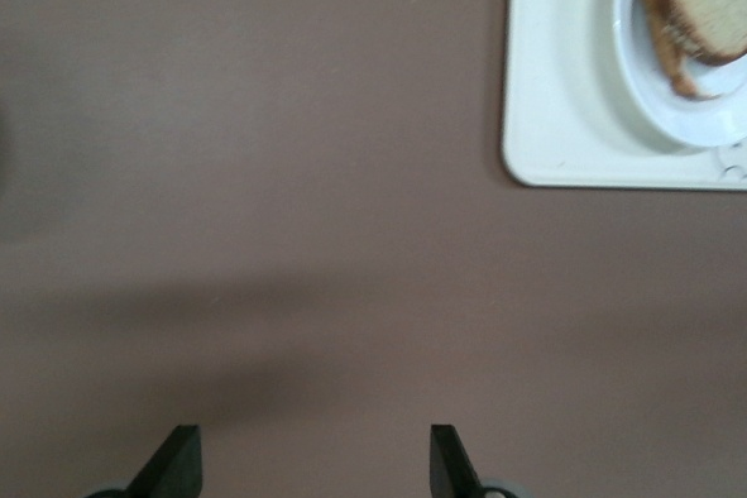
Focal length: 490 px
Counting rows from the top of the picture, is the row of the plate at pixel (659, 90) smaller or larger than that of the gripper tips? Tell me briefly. The row number is smaller for the plate at pixel (659, 90).
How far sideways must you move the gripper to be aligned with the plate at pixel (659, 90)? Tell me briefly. Maybe 10.8 inches to the right.
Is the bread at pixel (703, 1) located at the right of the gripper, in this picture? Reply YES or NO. YES.
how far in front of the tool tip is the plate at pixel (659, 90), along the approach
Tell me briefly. 10.4 inches.
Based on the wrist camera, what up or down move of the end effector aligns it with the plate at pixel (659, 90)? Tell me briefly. You need 7.2 inches up.
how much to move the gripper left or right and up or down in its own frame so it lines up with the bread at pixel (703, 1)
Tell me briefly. Shift 11.3 inches to the right and 9.5 inches up.
